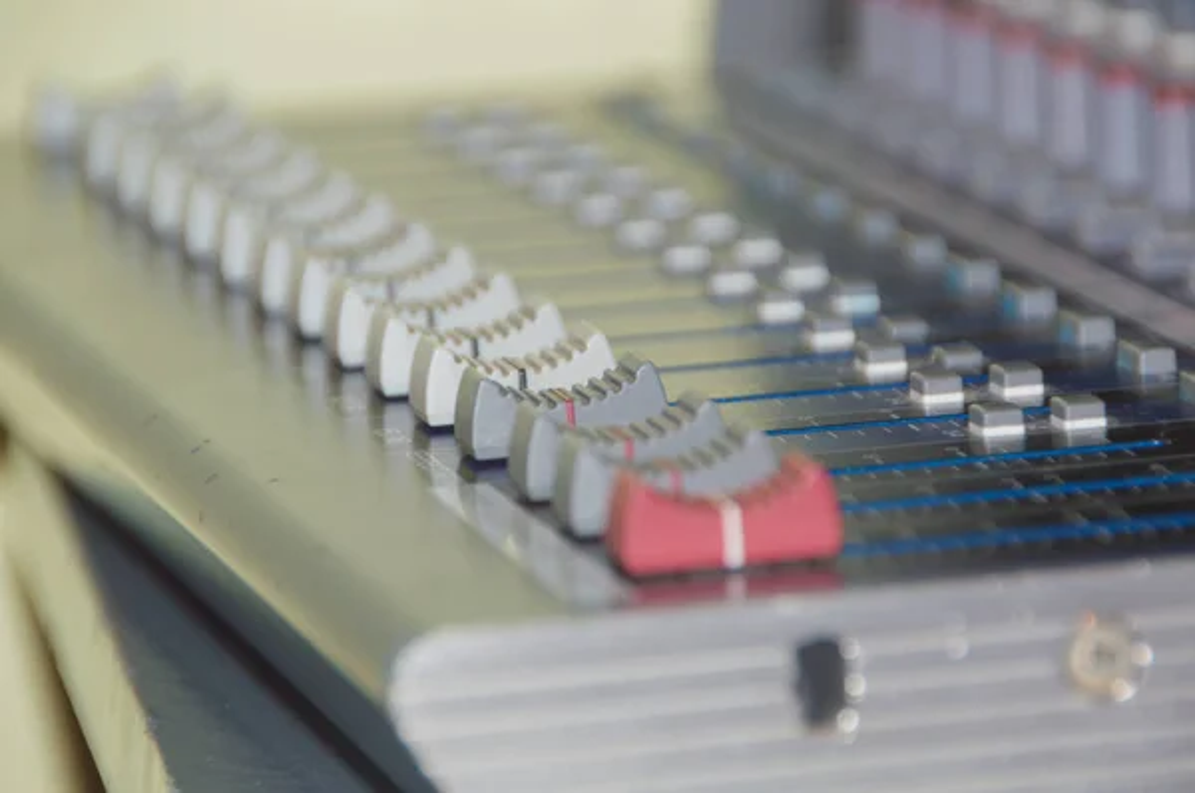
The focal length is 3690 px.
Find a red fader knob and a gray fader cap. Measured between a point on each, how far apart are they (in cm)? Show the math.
Red fader knob: pixel (725, 523), depth: about 38.4 cm
Gray fader cap: pixel (578, 411), depth: about 41.5 cm
Offset in the image plane: about 1.9 cm
Depth offset = 41.5 - 38.4 = 3.1 cm
Total distance = sqrt(offset in the image plane^2 + depth offset^2) = sqrt(1.9^2 + 3.1^2) = 3.6 cm
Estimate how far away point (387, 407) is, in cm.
46.1
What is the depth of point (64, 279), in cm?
55.6
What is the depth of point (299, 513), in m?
0.42
